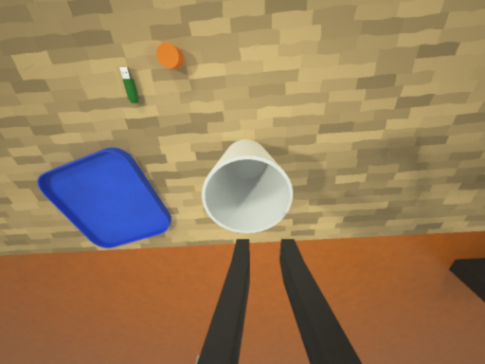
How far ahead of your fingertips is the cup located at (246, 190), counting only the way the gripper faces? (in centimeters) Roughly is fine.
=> 13 centimeters
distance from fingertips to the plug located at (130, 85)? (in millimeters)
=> 237 millimeters
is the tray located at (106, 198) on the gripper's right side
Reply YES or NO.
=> NO
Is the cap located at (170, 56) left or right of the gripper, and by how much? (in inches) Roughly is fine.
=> 4 inches left
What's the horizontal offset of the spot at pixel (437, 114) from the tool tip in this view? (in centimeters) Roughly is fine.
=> 23 centimeters right
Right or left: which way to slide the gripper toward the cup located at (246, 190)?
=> left
